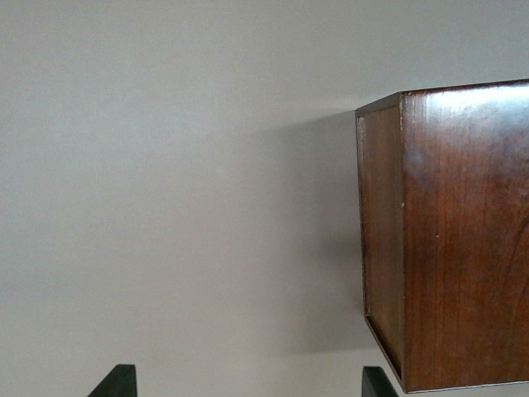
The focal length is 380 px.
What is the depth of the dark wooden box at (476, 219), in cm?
43.8
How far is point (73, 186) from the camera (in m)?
0.62
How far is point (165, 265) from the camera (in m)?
0.65
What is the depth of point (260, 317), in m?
0.67
